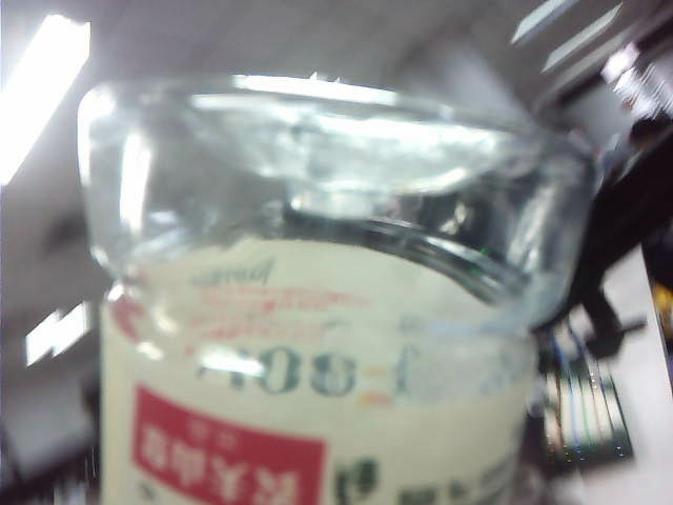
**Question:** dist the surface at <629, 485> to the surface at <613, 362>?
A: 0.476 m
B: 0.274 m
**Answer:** A

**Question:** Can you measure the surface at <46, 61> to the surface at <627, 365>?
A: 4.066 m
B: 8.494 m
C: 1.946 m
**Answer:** C

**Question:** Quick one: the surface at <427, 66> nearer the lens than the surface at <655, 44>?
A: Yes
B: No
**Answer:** A

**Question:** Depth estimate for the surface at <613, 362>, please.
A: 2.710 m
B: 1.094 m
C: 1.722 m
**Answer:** B

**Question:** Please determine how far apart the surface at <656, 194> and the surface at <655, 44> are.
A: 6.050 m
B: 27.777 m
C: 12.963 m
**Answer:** A

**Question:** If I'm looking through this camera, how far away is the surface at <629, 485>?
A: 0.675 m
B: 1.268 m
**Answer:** A

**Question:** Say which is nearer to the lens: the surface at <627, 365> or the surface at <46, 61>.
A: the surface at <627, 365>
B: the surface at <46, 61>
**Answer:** A

